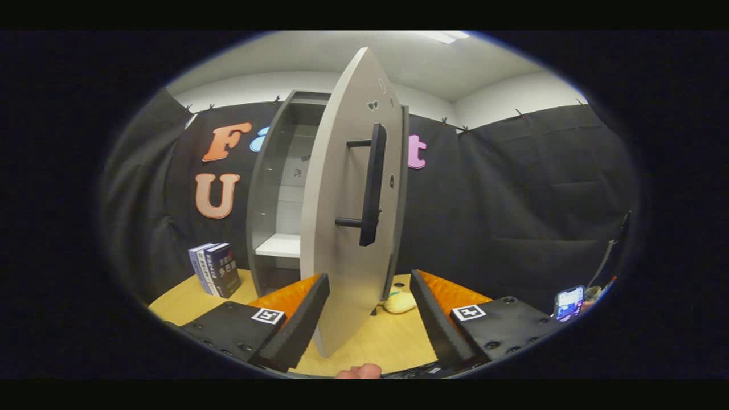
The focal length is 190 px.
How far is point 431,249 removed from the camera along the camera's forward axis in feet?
3.364

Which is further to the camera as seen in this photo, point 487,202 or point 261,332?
point 487,202

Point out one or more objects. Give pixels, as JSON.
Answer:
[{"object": "phone", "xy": [570, 303]}, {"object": "white shelf", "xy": [279, 245]}, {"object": "black bar handle", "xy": [373, 185]}, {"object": "tall grey cabinet", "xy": [274, 188]}]

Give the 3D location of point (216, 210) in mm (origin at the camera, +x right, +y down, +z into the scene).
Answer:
(-814, -13, 761)

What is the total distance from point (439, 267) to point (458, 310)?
110.3 cm

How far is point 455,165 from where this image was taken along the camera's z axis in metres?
1.073

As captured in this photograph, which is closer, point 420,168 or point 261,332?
point 261,332

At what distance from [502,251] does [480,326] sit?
0.941 meters

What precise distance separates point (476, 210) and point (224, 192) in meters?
1.388

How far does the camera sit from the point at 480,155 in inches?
36.42

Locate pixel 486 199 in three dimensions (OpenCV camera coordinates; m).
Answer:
(0.647, -0.085, 0.879)

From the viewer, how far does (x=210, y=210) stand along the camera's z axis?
2.454 feet

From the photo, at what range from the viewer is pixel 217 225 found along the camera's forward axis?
2.510 ft

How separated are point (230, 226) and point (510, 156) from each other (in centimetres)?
153.6

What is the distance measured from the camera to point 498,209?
31.48 inches

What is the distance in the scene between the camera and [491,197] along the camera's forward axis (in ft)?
2.769

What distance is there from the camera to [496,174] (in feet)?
2.695
